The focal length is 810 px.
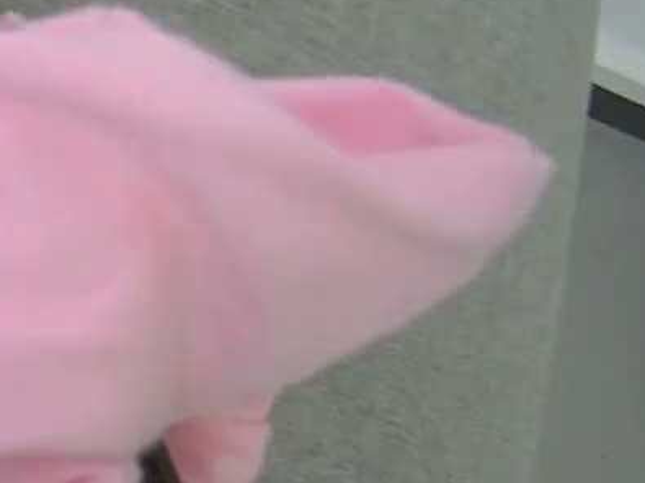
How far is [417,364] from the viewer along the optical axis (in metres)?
0.245

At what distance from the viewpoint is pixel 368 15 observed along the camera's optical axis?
25.4 cm

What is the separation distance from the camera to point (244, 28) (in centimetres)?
22.7

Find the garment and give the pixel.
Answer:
(0, 240)

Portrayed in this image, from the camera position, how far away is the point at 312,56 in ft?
0.784

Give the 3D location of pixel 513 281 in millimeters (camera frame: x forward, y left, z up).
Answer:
(270, -54, -13)

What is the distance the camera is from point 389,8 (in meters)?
0.259

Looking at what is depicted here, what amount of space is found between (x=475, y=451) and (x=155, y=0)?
156 millimetres

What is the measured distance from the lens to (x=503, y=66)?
28.5 centimetres

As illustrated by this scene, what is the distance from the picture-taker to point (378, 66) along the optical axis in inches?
9.93

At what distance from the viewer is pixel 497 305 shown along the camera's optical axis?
265mm

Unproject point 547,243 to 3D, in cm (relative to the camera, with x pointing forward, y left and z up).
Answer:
(28.1, -6.6, -0.1)
